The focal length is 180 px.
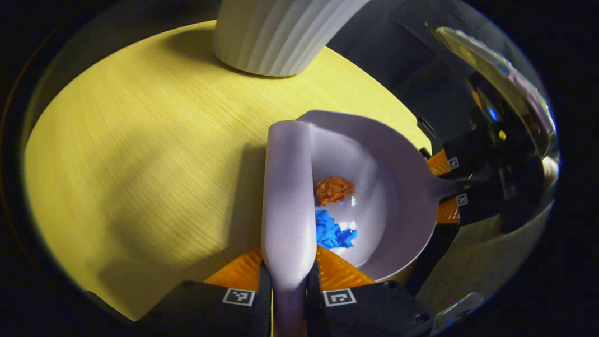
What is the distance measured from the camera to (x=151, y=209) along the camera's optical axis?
12.8 cm

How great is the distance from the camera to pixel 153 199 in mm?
132

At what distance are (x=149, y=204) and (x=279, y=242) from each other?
0.458ft

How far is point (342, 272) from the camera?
8.8 centimetres

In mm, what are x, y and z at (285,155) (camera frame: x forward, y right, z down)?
(126, -10, -11)

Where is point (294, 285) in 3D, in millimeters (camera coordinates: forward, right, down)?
(86, -2, 80)

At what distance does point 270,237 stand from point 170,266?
0.123 m

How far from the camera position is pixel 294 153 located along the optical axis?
0.127 meters

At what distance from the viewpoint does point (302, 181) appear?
0.118 metres

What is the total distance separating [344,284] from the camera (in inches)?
3.00

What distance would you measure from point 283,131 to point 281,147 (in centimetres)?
1.7

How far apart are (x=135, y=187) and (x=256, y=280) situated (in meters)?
0.160

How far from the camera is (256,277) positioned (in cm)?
8.2

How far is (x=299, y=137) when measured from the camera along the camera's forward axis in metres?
0.135
